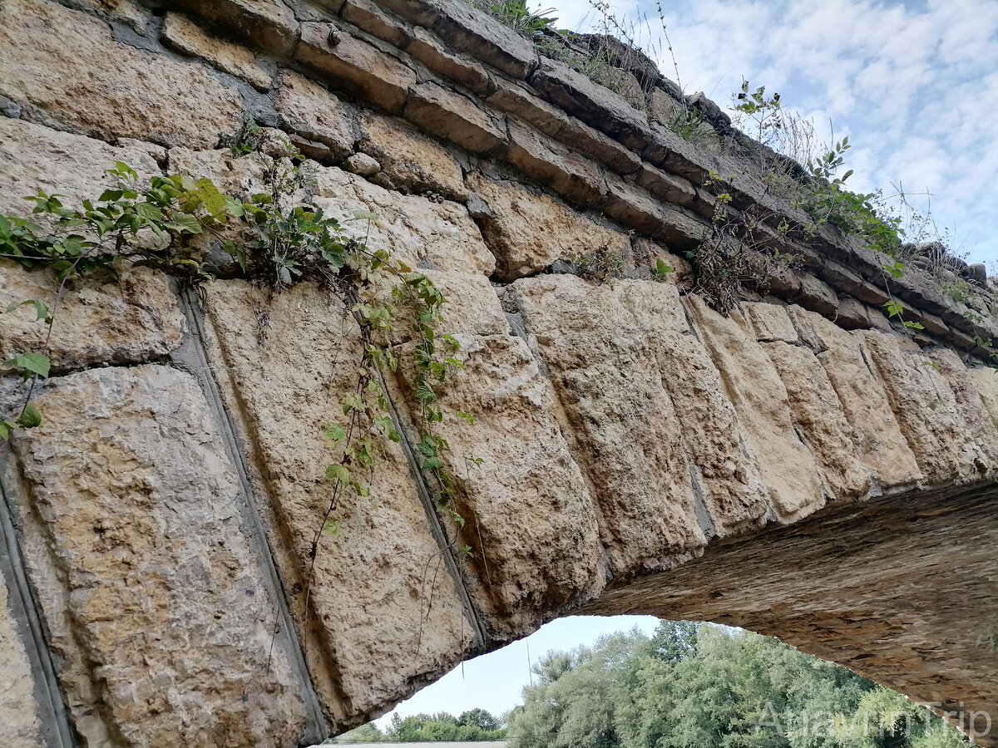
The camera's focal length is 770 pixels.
**Question:** Need the closer of the surface at column 389, row 22 and the rough-cut stone at column 381, row 533 to the camera.
**Answer:** The rough-cut stone at column 381, row 533

**Question:** Distance of the surface at column 558, row 346 from the lens (centimetres)? A rough figure will do. Don't use digits.
**Answer:** One hundred fifty-five centimetres

**Question:** Camera-to-surface at column 542, row 328 range (centimetres)? A rough figure will do. Don't use digits.
**Answer:** One hundred fifty-six centimetres

**Question:** Work out how far the surface at column 308, row 460 is from the camera's viewpoint. [centimetres] A rough figure will do. Don't use digits.
**Answer:** One hundred seventeen centimetres

**Question:** How far from the rough-cut stone at column 381, row 533 is the surface at column 558, row 346 (centimetres)? A rough figure will do. Don't use digits.
**Answer:** Fifty-six centimetres

